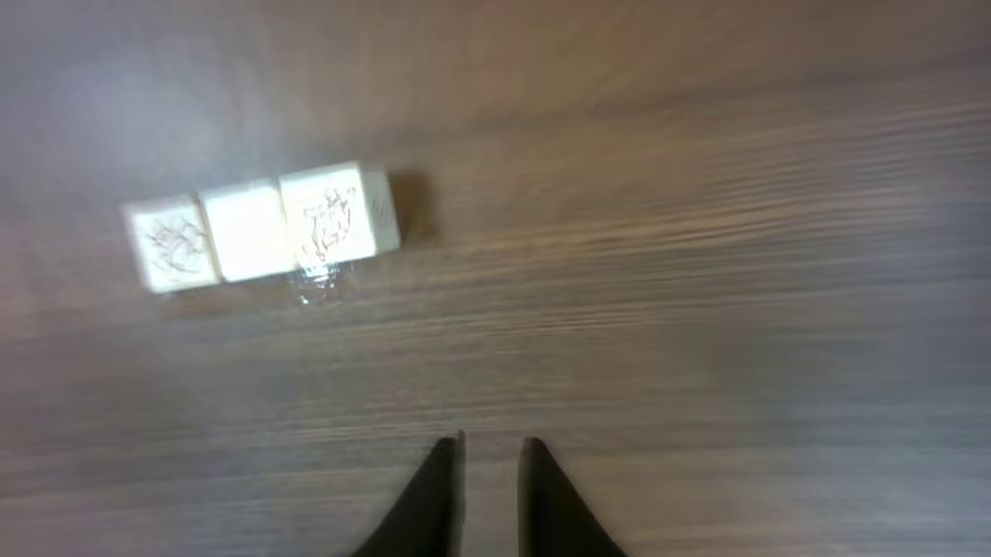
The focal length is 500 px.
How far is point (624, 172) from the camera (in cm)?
18.5
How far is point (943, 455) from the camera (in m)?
0.188
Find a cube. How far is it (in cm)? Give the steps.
Pixel: (166, 229)
Edges: (159, 199), (182, 288)
Span in the image = √((182 - 159)² + (288 - 199)²) = 92 px
Actual span ≈ 3.2 cm
Distance = focal length × actual span / span in the image = 500 × 3.2 / 92 = 17.4 cm
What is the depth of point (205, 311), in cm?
21.5
